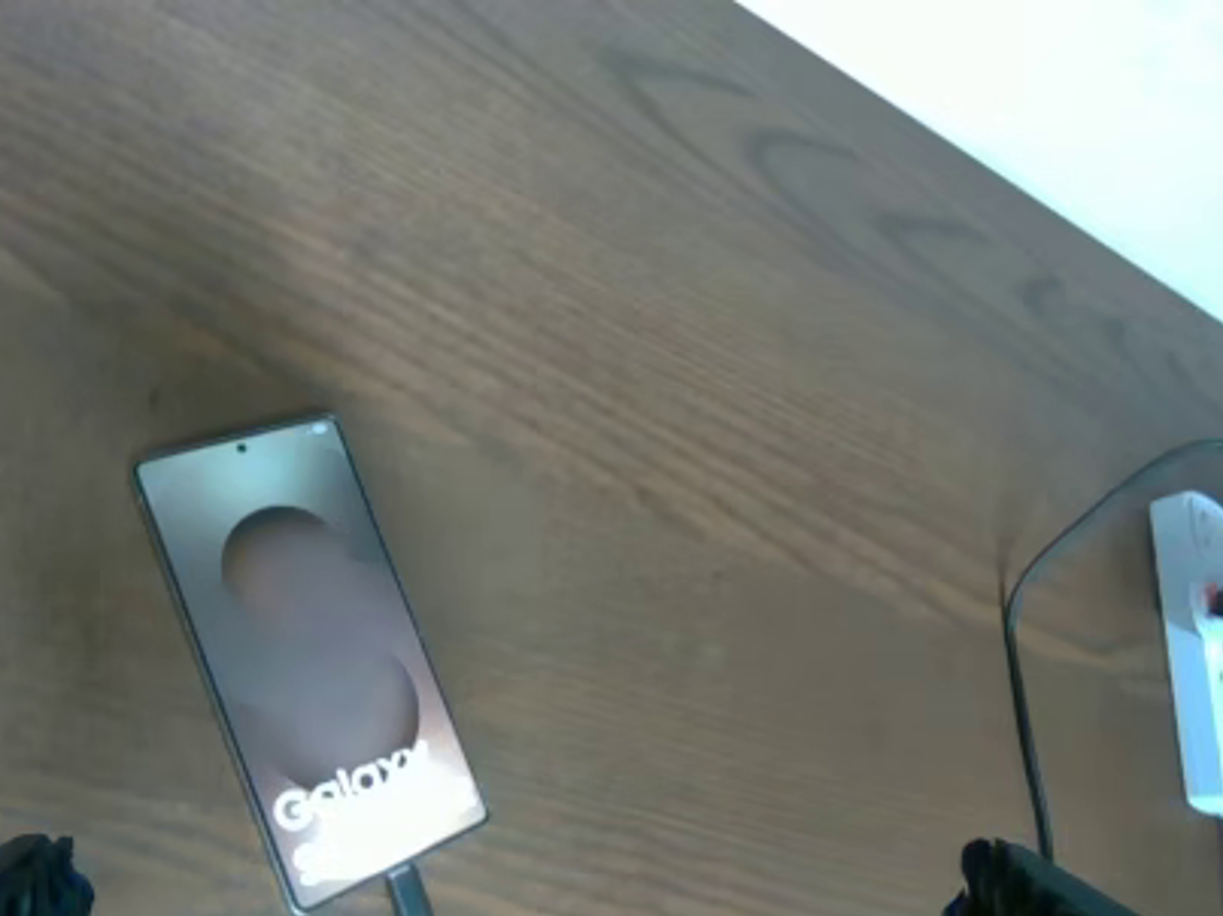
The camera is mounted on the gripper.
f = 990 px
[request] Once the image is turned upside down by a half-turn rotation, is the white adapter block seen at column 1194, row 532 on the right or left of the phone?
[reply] Left
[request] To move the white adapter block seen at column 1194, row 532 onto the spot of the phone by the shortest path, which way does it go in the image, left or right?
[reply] Left
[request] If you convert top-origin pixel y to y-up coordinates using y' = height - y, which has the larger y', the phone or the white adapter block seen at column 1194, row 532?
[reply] The white adapter block
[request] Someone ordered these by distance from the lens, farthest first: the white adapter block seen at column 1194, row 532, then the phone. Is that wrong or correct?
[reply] Correct
